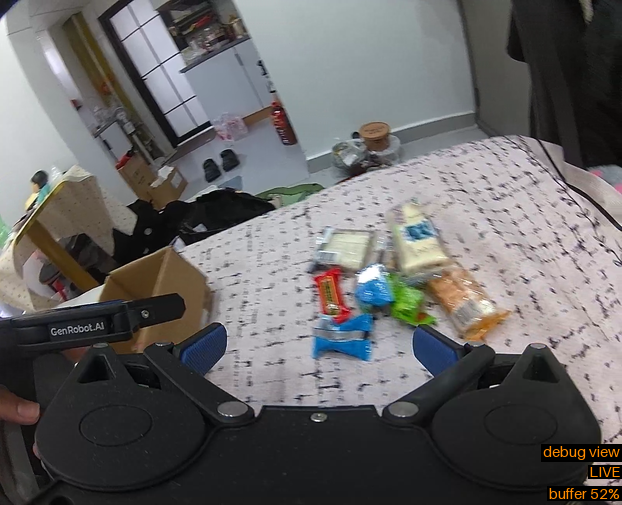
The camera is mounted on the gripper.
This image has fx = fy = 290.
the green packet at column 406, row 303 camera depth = 24.8cm.
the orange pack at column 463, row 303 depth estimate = 23.3cm.
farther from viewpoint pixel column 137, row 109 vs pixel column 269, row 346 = Pixel column 137, row 109.
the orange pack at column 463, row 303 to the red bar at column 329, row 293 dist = 13.8cm.
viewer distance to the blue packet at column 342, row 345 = 26.3cm.
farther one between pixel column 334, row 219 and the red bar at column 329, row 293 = Pixel column 334, row 219.
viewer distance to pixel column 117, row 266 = 126.8cm.
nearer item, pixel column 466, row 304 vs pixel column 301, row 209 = Pixel column 466, row 304.
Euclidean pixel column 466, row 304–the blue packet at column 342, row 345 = 12.0cm.
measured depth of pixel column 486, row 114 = 112.0cm.
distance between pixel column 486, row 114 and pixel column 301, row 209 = 125.1cm.
